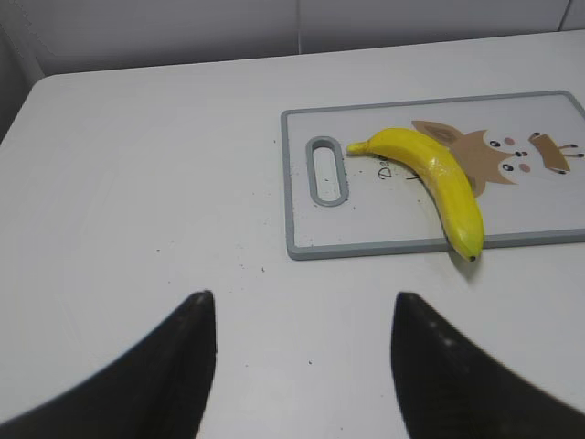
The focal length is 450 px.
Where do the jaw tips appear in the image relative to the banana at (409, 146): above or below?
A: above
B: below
B: below

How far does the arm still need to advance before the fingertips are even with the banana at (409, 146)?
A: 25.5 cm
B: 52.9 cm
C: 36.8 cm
C: 36.8 cm

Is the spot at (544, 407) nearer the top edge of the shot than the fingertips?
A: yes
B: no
B: no

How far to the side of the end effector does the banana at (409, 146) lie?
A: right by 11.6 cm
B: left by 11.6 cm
A: right by 11.6 cm

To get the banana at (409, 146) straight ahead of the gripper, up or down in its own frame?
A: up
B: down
B: down

